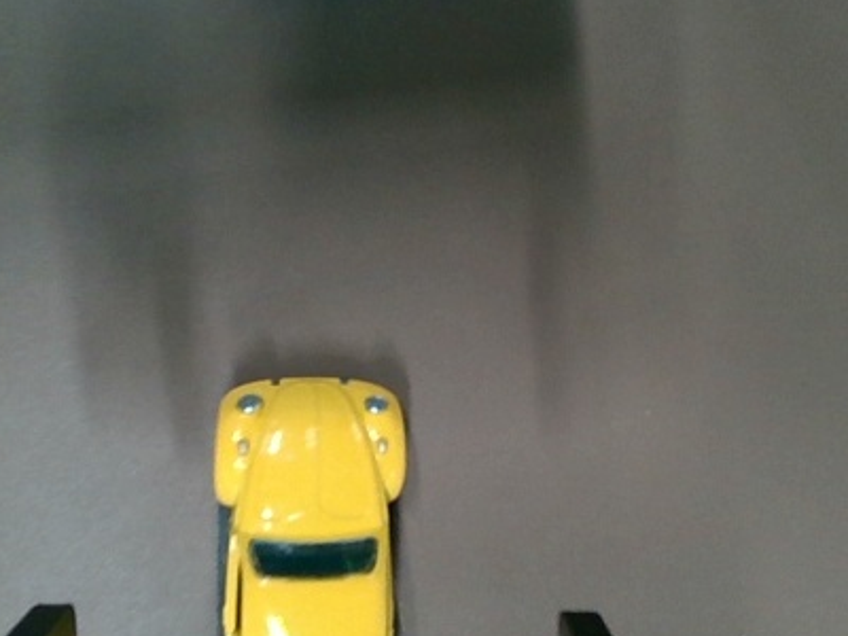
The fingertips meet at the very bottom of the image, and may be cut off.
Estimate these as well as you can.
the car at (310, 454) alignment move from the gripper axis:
Left 5 millimeters, then up 25 millimeters
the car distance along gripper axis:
38 millimeters
